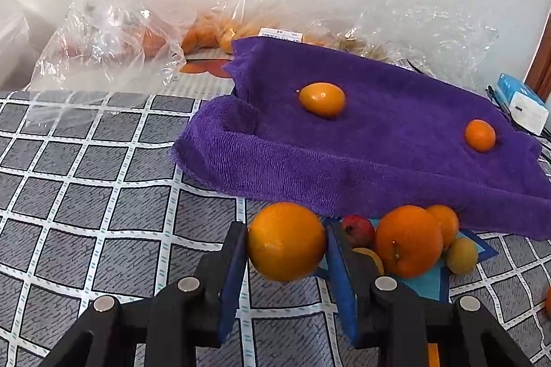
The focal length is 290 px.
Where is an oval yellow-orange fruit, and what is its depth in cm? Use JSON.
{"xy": [286, 240], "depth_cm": 10.0}
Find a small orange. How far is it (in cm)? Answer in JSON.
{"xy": [480, 137], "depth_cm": 26.3}
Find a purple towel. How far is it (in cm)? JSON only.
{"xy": [395, 147], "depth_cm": 24.4}
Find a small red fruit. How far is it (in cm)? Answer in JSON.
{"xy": [359, 229], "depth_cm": 15.3}
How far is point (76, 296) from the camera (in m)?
0.10
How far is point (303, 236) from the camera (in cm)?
10.2
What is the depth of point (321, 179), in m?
0.17
